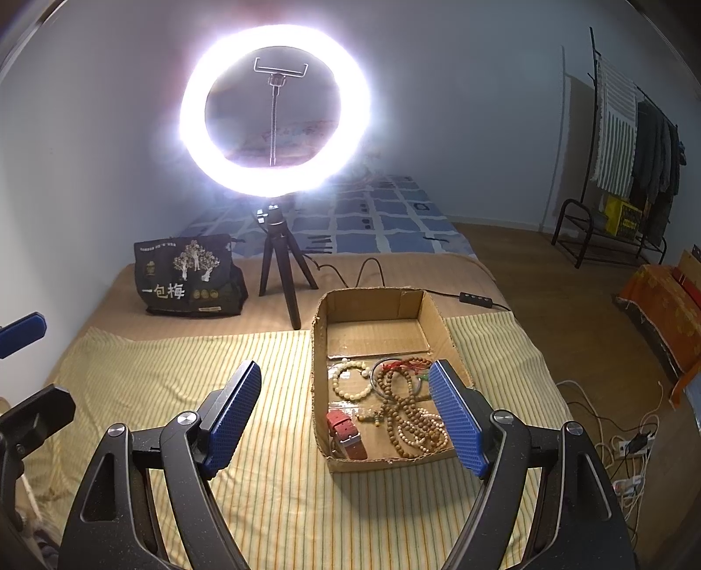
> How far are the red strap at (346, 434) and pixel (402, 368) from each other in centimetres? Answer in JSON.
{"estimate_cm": 15.2}
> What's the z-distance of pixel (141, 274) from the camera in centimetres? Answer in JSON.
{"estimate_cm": 42.9}
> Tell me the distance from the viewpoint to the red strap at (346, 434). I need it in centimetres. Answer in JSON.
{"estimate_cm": 23.2}
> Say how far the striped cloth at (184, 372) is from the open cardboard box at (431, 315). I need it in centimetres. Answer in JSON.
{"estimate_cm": 39.5}
